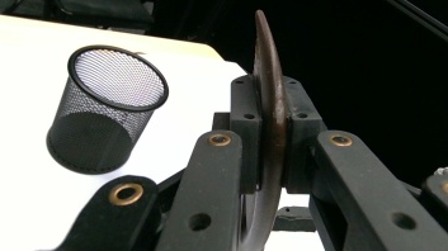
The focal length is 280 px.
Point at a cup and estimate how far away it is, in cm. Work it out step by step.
Pixel: (117, 86)
Edge pixels: (90, 173), (126, 51)
Apparent span = sqrt((126 - 90)**2 + (173 - 51)**2) = 127 px
True span ~ 12.7 cm
Distance from the camera = focal length * true span / apparent span = 280 * 12.7 / 127 = 28.0 cm
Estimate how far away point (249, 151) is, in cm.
8.6
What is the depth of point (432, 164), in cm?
105.8
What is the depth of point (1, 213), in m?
0.21
